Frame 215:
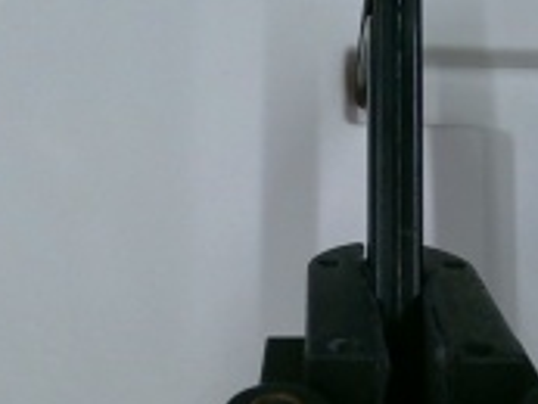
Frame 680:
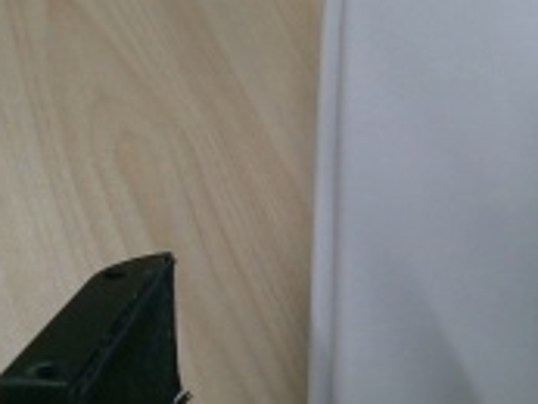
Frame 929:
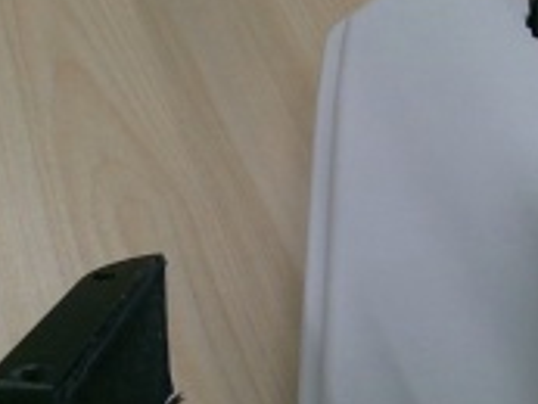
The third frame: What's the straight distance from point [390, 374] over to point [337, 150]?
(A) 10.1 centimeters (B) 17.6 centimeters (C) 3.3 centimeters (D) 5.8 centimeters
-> D
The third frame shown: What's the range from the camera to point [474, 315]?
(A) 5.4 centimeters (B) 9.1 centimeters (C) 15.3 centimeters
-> C
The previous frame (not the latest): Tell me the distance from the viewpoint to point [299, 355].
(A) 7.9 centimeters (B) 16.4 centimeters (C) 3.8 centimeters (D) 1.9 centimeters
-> B
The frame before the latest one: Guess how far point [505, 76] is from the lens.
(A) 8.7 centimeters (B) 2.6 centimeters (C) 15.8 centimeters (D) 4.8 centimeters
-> C
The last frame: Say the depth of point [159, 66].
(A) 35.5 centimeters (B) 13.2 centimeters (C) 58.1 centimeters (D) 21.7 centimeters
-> D
